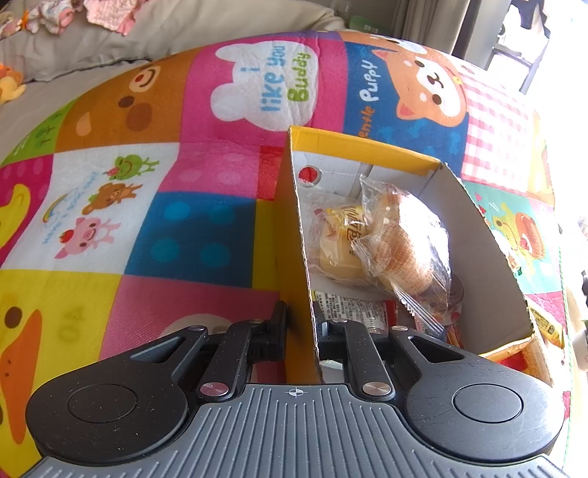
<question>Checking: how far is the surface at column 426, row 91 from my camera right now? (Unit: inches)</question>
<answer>12.6 in</answer>
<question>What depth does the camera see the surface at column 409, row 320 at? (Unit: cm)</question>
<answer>19.3 cm</answer>
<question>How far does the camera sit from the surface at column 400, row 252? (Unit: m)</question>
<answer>0.175 m</answer>
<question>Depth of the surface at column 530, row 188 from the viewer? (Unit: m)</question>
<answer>0.409 m</answer>
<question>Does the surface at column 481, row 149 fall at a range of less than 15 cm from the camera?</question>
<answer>no</answer>
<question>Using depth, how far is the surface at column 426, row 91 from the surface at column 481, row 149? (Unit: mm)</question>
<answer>136 mm</answer>
